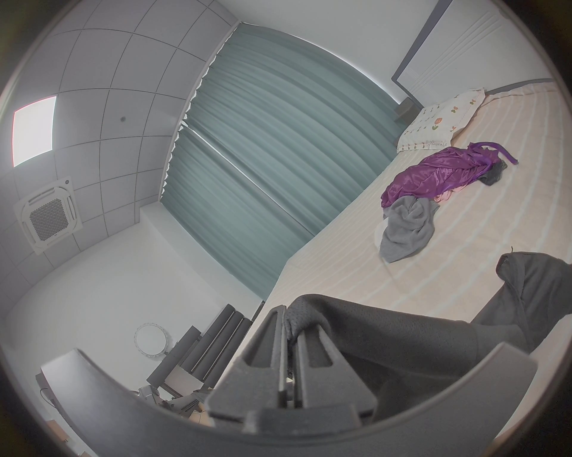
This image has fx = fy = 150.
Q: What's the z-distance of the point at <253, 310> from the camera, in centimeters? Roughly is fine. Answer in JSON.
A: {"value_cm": 245}
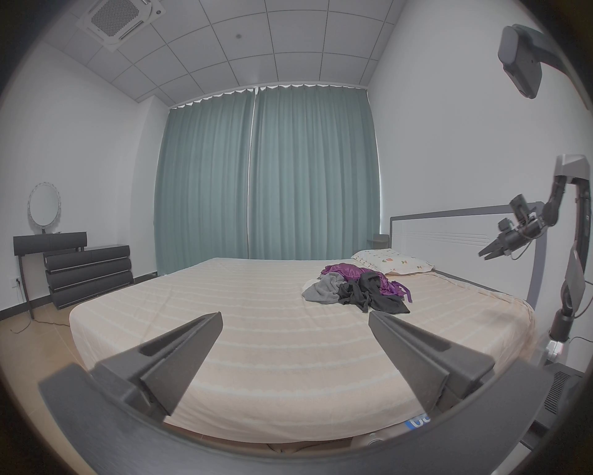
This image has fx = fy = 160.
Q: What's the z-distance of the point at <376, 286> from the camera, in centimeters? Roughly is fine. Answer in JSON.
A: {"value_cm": 70}
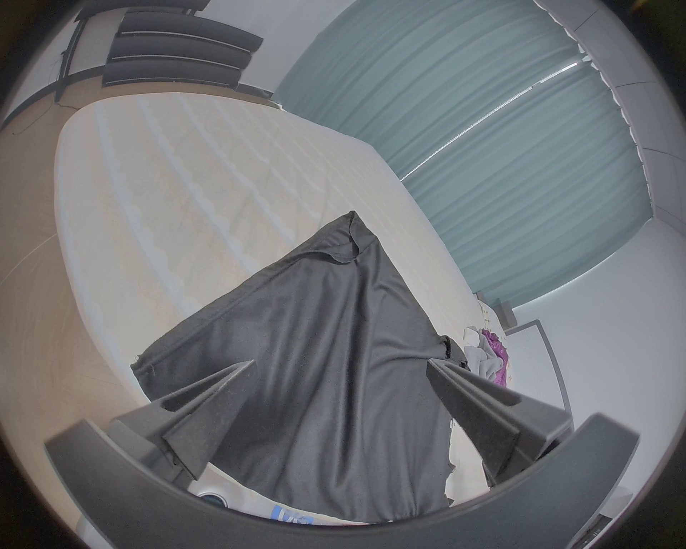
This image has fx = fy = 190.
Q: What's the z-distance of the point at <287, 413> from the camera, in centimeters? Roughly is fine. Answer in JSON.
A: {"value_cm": 14}
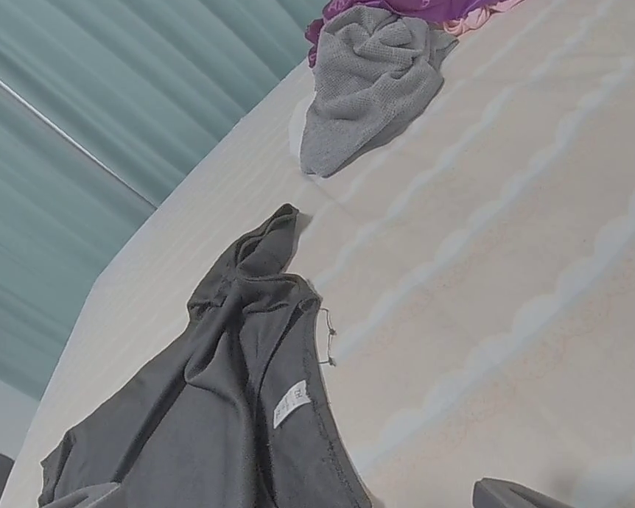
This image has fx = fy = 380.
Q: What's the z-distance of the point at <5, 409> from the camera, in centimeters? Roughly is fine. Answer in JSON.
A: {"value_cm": 180}
